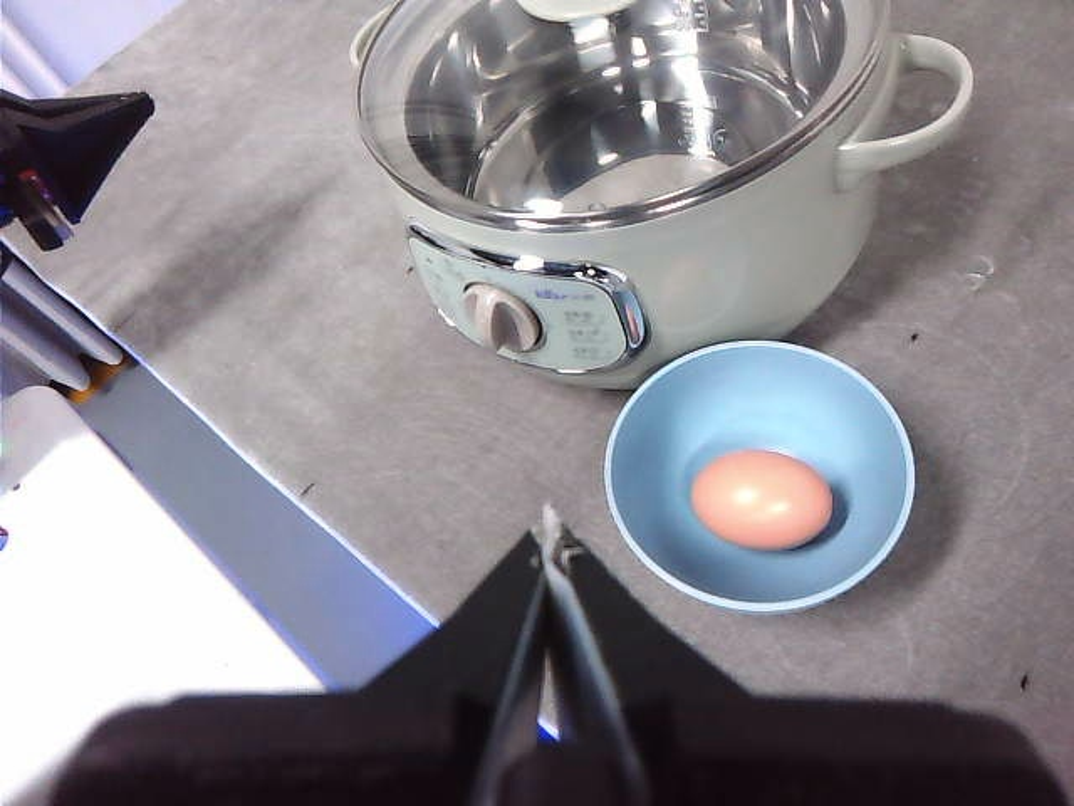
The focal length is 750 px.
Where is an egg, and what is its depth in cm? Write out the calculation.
Pixel: (762, 499)
Edges: (690, 494), (832, 506)
Span in the image = √((832 − 690)² + (506 − 494)²) = 143 px
True span ≈ 6.0 cm
Distance = focal length × true span / span in the image = 750 × 6.0 / 143 = 31.5 cm
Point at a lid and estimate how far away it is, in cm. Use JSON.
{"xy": [621, 93], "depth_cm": 44.9}
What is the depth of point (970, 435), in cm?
35.0
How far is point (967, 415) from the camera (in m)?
0.355
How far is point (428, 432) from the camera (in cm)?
42.1
